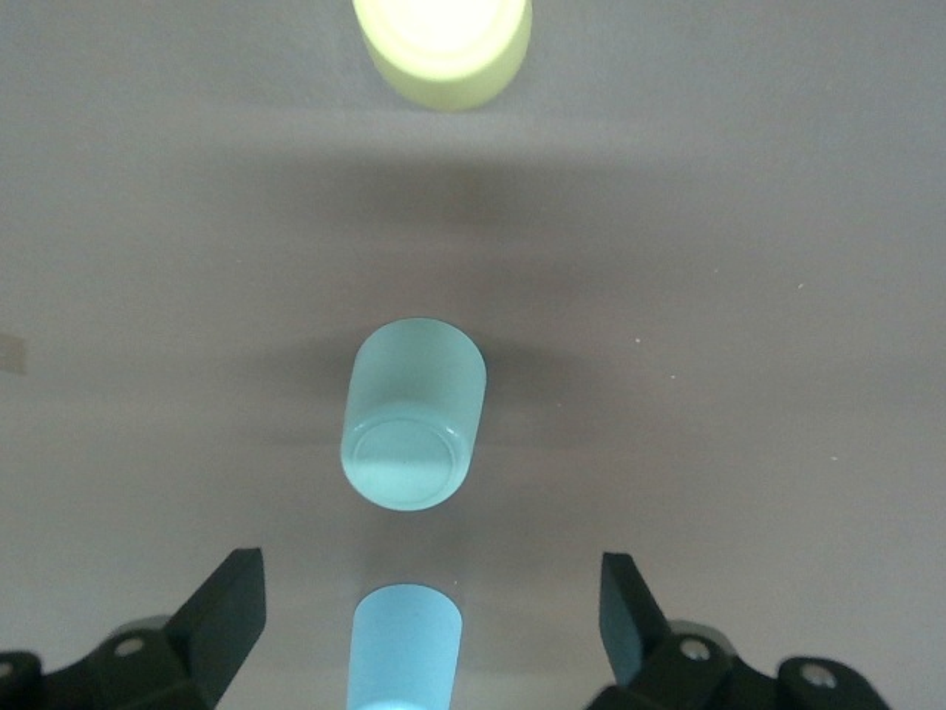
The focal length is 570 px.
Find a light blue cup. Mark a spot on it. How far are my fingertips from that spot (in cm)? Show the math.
Where the fingertips would meet: at (439, 565), depth ≈ 16.4 cm
Light blue cup: at (401, 651), depth ≈ 34.5 cm
Forward = object depth - fingertip depth = 34.5 - 16.4 = 18.1 cm
Right of the fingertips ≈ -3.5 cm
Down from the fingertips ≈ 11.9 cm
Distance = sqrt(forward^2 + right^2 + down^2) = sqrt(18.1^2 + (-3.5)^2 + 11.9^2) = 21.9 cm
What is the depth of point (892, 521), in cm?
37.1
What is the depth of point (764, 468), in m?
0.352
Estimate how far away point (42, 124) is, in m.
0.267
